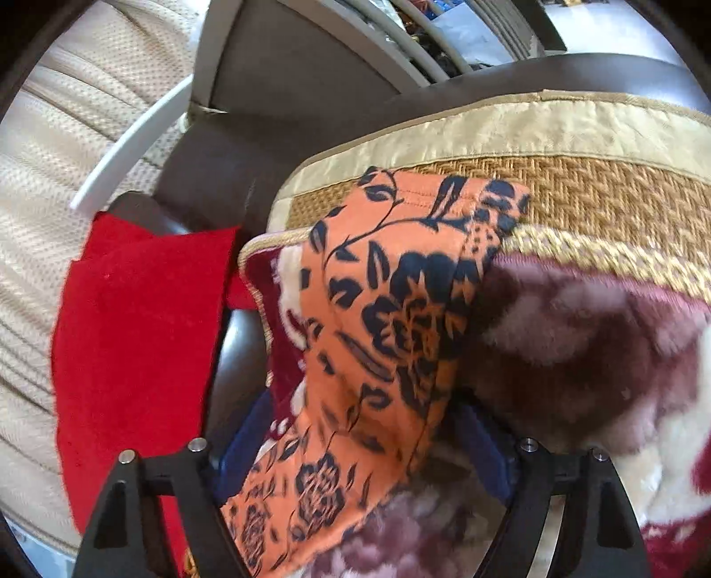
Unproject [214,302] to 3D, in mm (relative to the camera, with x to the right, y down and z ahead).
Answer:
(-216, -11, 367)

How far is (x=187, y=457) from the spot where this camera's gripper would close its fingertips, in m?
0.09

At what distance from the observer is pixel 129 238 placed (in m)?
0.36

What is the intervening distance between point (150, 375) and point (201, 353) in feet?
0.41

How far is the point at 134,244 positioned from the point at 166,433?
34.2 centimetres

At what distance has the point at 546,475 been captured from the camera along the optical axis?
0.05 meters

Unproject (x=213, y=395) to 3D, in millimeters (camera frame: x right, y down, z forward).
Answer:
(-235, 136, 379)

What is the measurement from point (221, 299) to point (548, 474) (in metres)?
0.41

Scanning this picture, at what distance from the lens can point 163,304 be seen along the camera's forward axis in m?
0.36

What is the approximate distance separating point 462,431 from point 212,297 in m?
0.39

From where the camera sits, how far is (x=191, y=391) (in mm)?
371

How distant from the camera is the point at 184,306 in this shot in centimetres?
36.1

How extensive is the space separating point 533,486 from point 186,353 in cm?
45.0

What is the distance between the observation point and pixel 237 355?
0.37 metres

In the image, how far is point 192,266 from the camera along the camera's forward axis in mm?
361

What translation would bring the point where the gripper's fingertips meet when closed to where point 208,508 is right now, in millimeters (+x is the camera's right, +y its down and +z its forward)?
(-34, 7, -88)

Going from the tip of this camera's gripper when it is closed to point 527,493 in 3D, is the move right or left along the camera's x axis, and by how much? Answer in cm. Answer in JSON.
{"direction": "right", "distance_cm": 3.8}

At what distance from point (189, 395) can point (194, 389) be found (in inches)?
0.70

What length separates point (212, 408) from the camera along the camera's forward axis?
378 mm

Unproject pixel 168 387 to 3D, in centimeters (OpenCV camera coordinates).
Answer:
(-32.1, 12.9, 36.6)

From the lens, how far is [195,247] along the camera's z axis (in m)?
0.36
